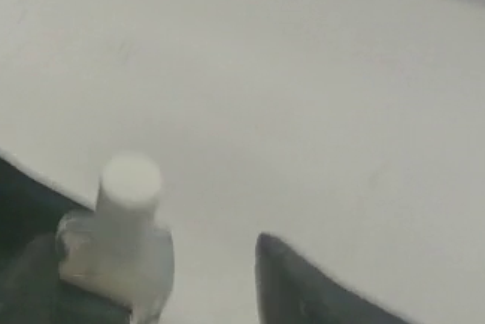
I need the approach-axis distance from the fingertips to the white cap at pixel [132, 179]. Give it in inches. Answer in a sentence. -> The gripper's remaining advance to be level with the white cap at pixel [132, 179] is 0.3 inches.
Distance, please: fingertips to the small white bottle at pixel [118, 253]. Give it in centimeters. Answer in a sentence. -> From the fingertips, the distance to the small white bottle at pixel [118, 253] comes to 1.1 centimeters.
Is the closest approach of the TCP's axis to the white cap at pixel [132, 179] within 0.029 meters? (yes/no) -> yes
